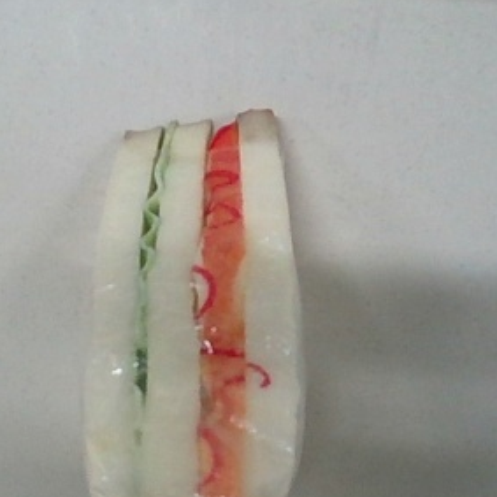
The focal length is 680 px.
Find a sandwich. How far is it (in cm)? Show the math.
Pixel: (192, 413)
Edge pixels: (85, 428), (301, 428)
Size in pixels = 301 - 85 = 216 px
True size: about 4.9 cm
Distance = focal length * true size / size in pixels = 680 * 4.9 / 216 = 15.4 cm
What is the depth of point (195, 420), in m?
0.151
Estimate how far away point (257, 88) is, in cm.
20.3
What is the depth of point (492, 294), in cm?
21.2
